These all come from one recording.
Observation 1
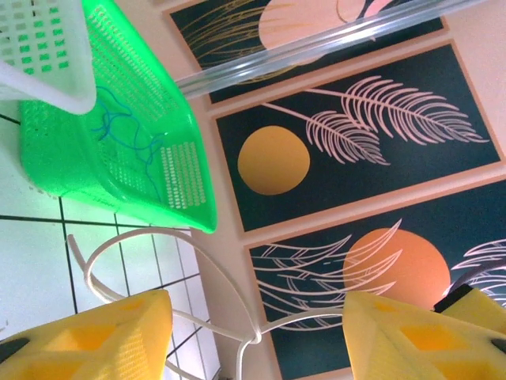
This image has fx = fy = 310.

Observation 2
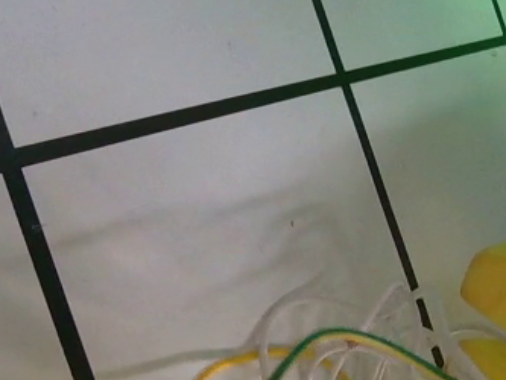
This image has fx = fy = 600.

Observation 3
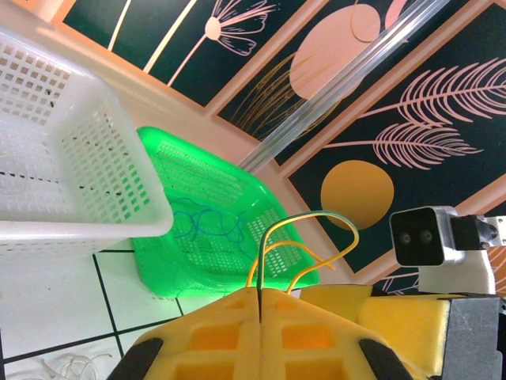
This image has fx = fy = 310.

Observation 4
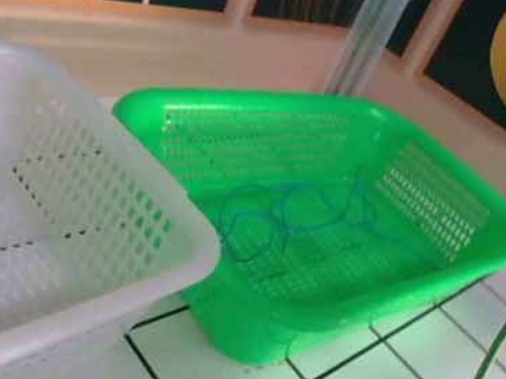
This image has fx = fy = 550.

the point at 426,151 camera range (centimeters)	61.4
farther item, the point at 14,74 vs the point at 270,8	point at 270,8
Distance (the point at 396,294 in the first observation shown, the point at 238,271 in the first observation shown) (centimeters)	36.4
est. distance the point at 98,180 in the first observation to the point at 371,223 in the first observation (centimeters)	62.3
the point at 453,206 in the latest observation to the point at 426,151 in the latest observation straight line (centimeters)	7.2
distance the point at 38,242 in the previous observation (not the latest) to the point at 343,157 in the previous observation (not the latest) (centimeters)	70.5
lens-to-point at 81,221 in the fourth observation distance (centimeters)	39.8
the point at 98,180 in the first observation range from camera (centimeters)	26.4
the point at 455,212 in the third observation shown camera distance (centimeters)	21.7
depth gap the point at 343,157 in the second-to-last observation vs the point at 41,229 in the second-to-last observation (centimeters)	59.5
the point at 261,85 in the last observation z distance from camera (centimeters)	78.9
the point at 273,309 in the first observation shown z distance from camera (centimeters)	73.4
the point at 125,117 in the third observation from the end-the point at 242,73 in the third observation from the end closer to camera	point at 125,117 in the third observation from the end
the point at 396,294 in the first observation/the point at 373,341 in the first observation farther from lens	point at 396,294 in the first observation
